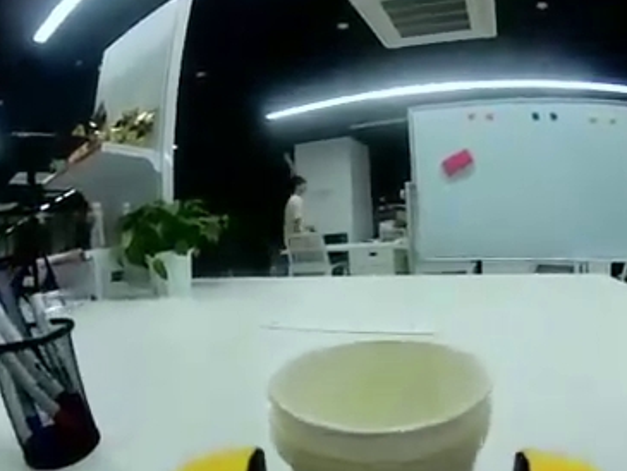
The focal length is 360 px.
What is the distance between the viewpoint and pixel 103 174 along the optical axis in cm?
137.8

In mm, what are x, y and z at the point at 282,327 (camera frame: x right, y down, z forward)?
(-53, 149, 582)

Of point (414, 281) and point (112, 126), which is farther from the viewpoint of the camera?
point (112, 126)

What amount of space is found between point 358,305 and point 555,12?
318.6 cm

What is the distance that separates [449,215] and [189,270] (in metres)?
0.926

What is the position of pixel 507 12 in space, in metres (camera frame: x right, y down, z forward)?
(1.512, -2.003, 2.358)

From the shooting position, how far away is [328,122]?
6005 millimetres

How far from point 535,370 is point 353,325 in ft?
1.003

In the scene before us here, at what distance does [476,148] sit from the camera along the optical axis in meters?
1.186

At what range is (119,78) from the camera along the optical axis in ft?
5.263

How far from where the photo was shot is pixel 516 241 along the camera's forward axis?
1.123m

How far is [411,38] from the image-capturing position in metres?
2.644

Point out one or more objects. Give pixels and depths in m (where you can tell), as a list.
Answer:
- pen holder [43, 392]
- paper cups [378, 461]: 0.074 m

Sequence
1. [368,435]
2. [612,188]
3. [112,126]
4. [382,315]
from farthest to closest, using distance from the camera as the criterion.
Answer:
[112,126] > [612,188] > [382,315] > [368,435]

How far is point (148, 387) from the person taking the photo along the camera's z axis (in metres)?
0.348

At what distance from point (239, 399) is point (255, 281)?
0.969m

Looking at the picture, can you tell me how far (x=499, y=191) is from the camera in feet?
3.773

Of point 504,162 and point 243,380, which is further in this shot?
point 504,162
